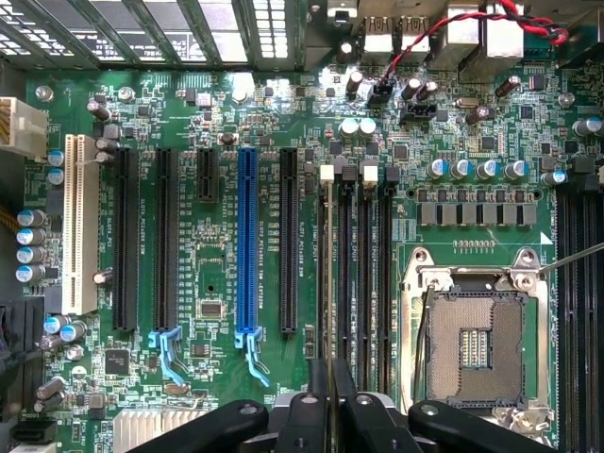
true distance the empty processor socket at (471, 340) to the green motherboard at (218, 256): 0.137 meters
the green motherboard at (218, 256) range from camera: 0.191 meters
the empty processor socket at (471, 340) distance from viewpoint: 0.190 meters
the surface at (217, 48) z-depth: 0.175 meters
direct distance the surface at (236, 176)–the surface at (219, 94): 0.044 meters
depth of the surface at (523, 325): 0.190 meters
